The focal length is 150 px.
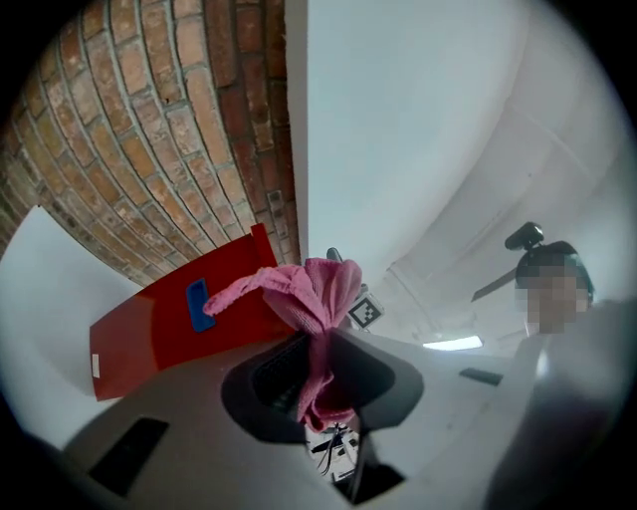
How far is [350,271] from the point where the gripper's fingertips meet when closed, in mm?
45

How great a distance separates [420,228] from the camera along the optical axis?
144.6 cm

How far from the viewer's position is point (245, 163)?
34.1 cm

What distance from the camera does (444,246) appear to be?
5.248 ft

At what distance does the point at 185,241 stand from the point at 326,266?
1.724ft

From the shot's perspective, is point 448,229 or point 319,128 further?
point 448,229

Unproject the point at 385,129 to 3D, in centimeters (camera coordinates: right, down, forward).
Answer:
(18.2, -33.2, 30.2)

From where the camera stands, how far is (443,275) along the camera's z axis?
176.1cm

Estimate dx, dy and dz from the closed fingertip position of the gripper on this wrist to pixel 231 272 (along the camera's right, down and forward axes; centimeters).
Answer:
(-14.0, -2.8, 10.2)

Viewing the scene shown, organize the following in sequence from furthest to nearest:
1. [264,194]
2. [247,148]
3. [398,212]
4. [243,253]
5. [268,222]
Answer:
[398,212], [268,222], [264,194], [247,148], [243,253]

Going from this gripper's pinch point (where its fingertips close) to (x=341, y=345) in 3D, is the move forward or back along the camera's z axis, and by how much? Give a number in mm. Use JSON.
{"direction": "back", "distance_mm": 21}

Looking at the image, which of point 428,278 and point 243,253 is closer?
point 243,253

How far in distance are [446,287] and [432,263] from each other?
0.432 meters

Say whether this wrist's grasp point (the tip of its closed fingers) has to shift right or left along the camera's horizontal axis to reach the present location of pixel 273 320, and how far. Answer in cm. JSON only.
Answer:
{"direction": "left", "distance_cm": 6.3}

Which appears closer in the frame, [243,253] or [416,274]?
[243,253]

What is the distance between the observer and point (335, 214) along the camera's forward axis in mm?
490

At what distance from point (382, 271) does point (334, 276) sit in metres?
2.295

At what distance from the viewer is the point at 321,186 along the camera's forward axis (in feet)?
1.198

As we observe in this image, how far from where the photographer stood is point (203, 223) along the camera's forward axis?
397 millimetres

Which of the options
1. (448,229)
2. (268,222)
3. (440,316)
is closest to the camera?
(268,222)

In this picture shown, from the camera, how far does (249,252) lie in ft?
0.763

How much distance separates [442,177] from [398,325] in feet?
10.659

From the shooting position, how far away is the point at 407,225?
1077 mm

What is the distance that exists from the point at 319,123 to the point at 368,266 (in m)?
1.301

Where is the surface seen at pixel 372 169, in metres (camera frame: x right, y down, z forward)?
(0.171, -0.263, 0.402)

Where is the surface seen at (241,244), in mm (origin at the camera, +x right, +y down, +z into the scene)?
(-131, -20, 243)

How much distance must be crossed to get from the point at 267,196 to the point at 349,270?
446 mm
